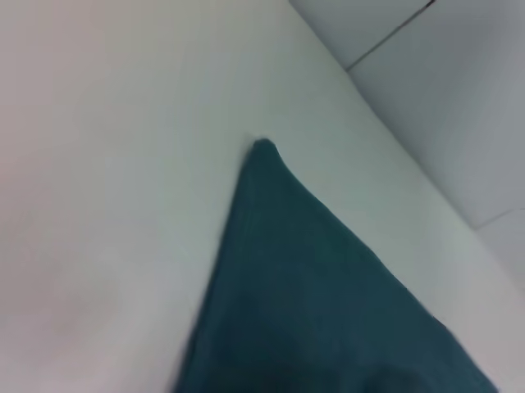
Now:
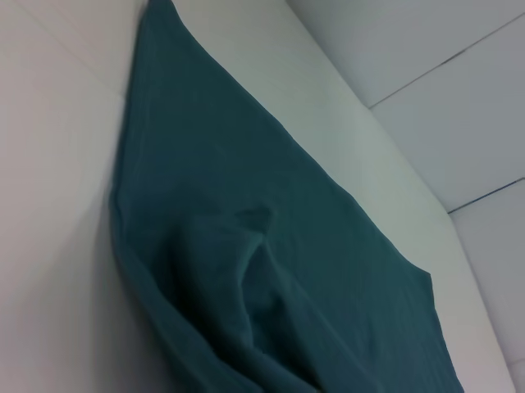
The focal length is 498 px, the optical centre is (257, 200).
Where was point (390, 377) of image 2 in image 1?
out of view
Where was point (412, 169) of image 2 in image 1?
out of view
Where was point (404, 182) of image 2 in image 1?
[518, 312]
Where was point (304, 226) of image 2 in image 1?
[400, 372]
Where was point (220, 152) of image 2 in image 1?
[311, 292]
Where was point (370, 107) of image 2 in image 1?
[475, 228]
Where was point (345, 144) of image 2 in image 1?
[448, 272]
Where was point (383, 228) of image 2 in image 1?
[493, 370]
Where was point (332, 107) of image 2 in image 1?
[434, 232]
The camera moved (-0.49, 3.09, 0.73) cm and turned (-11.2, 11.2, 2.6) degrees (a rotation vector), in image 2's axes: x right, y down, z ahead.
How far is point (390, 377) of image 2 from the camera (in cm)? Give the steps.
Same point in image 1: out of view, so can't triangulate
Depth ≈ 45.0 cm
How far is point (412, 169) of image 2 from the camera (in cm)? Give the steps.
Same point in image 1: out of view, so can't triangulate
Depth ≈ 103.5 cm
